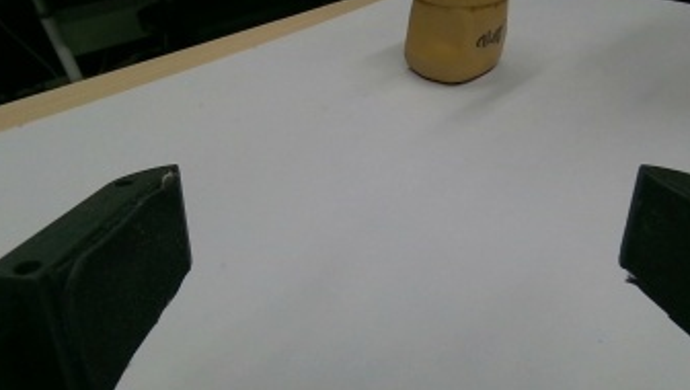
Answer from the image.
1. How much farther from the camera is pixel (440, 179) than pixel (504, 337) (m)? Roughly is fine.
0.08 m
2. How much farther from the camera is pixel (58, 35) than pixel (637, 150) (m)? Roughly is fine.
1.11 m
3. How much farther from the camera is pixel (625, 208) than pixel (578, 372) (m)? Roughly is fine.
0.06 m
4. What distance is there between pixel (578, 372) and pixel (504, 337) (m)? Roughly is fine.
0.03 m
